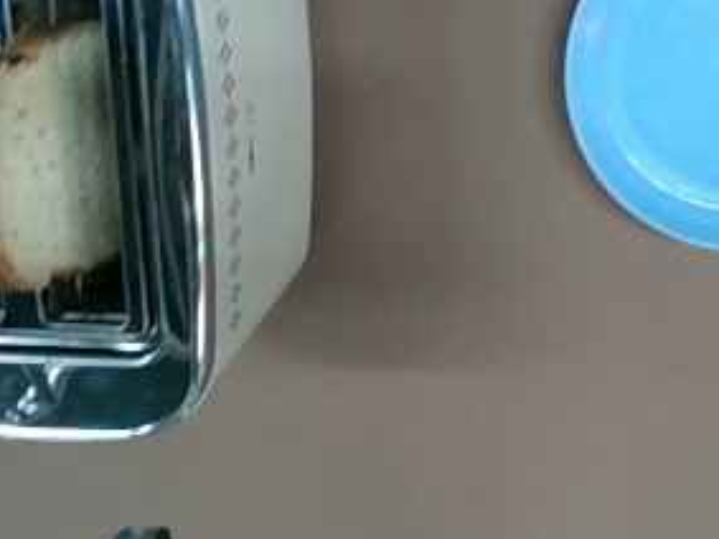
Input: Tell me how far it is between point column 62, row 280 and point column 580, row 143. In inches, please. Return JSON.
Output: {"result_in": 10.3}
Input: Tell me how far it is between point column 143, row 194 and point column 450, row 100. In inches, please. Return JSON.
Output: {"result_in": 8.0}
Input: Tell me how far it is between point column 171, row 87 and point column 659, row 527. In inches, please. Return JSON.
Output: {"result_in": 16.5}
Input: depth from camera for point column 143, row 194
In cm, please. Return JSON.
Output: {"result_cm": 40.7}
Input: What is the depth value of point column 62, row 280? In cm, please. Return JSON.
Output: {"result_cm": 43.6}
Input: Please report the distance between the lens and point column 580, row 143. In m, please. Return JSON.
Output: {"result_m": 0.515}
